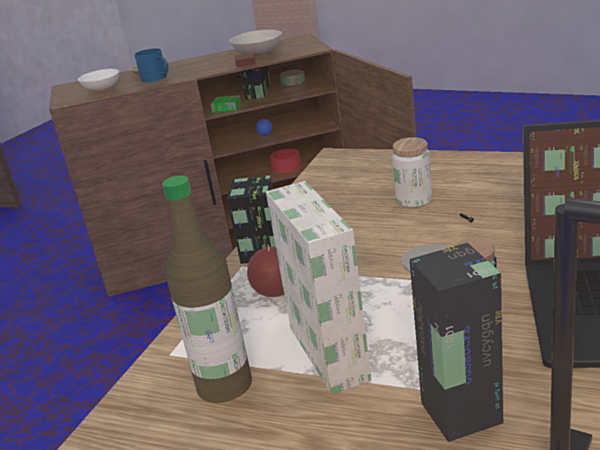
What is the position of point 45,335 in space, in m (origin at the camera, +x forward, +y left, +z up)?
(2.369, 0.806, -0.351)

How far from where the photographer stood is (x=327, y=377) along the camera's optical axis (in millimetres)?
946

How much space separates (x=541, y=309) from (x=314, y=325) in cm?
33.1

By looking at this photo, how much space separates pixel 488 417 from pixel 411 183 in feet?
1.900

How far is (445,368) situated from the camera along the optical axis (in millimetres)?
799

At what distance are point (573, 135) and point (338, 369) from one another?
0.477m

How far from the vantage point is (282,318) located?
1.118 meters

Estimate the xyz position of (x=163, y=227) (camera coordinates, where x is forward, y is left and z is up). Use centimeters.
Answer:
(247.1, 45.2, -1.0)

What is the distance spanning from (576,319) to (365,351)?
0.976ft

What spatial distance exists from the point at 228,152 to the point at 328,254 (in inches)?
64.02

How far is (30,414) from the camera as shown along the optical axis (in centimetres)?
202.9

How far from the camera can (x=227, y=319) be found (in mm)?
924

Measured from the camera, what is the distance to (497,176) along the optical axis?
144.6 centimetres

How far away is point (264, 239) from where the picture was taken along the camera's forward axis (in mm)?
1257

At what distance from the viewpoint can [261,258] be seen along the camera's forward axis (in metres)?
1.141

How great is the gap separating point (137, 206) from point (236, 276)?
125.0 centimetres

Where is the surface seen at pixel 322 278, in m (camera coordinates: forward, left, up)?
(0.872, -0.026, -0.062)

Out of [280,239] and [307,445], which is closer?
[307,445]

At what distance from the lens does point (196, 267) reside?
0.883 m
